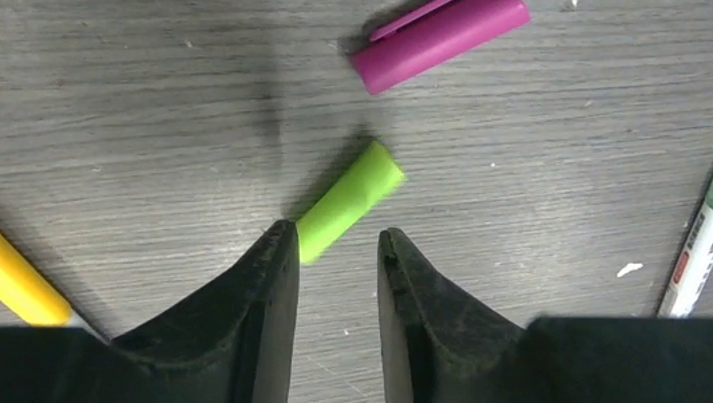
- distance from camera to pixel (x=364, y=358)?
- Its depth is about 23.4 centimetres.
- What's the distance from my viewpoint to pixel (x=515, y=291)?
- 22.7 centimetres, roughly.
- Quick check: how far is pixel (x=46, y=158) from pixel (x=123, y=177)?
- roughly 1.9 centimetres
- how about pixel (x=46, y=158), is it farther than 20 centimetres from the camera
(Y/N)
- N
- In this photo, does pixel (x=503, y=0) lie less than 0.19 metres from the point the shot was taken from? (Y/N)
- Y
